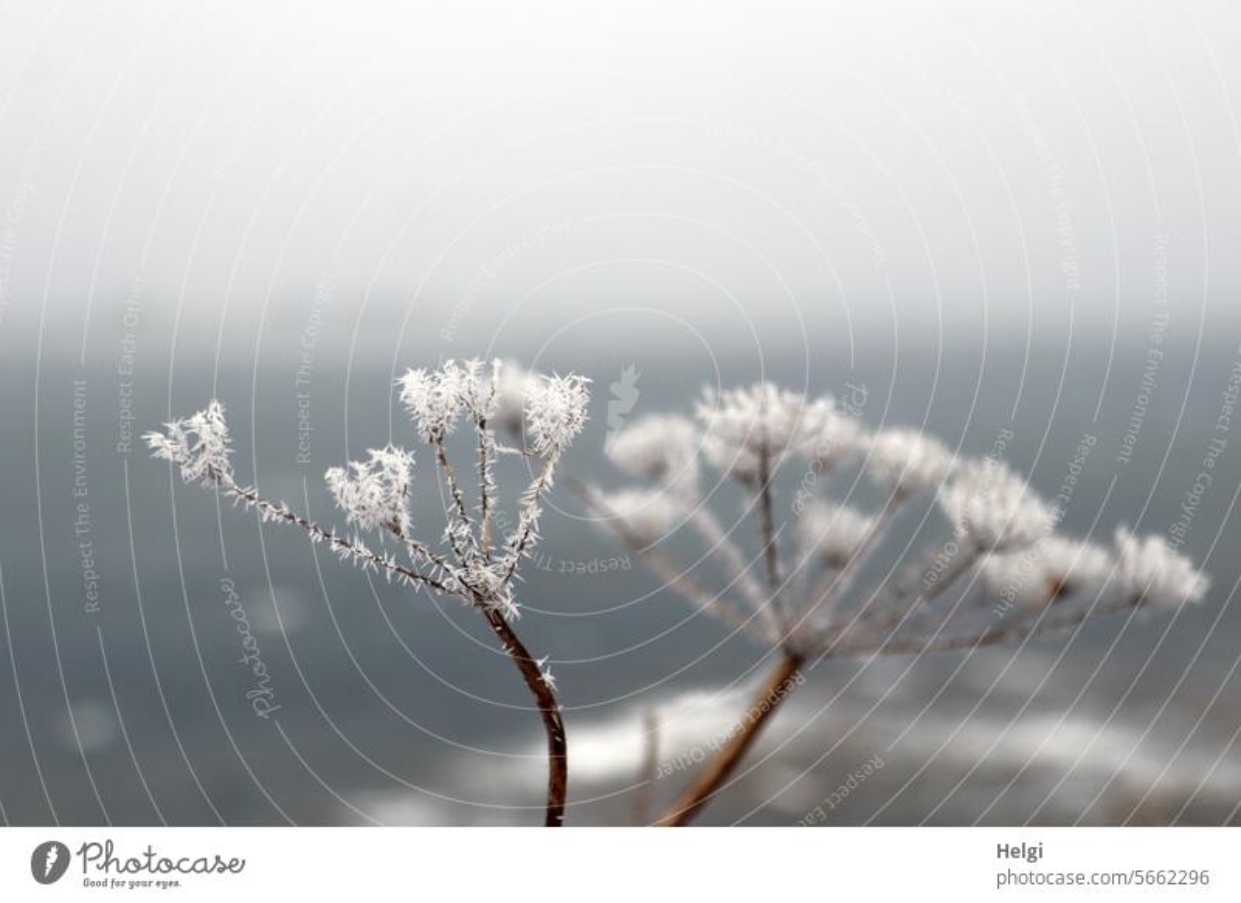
In the real world, the longest dimension of the dried flower umbel at (x=843, y=537) is about 8 centimetres.
The estimated depth of the curved brown stem at (x=543, y=711) from the camera is 17 centimetres.
